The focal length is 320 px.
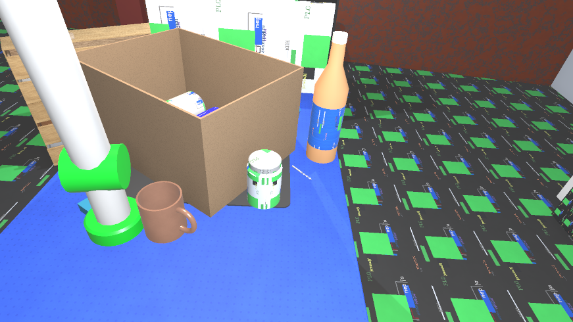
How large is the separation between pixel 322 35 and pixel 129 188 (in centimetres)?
85.5

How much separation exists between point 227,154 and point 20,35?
332 millimetres

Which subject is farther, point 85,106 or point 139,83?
point 139,83

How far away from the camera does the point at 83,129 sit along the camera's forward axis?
17.30 inches

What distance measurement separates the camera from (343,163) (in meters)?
2.105

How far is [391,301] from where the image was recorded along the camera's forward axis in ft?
4.458

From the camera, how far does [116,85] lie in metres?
0.601

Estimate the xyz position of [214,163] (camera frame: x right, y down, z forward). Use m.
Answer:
(-0.128, 0.005, 0.573)

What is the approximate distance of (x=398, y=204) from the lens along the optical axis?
6.020ft

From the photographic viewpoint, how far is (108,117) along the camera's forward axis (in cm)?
68.7

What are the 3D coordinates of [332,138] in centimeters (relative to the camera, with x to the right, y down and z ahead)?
(10.8, -5.2, 76.3)

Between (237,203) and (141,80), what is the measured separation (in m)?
0.437

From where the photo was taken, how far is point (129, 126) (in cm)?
64.7

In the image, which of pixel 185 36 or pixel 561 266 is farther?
pixel 561 266

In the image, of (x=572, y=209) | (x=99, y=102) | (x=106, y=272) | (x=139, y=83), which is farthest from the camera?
(x=572, y=209)

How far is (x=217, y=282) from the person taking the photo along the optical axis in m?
0.526

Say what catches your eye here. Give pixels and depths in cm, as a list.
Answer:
- bottle [328, 104]: 70.7 cm
- jar [264, 179]: 60.4 cm
- mug [166, 219]: 54.8 cm

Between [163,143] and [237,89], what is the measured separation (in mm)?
307
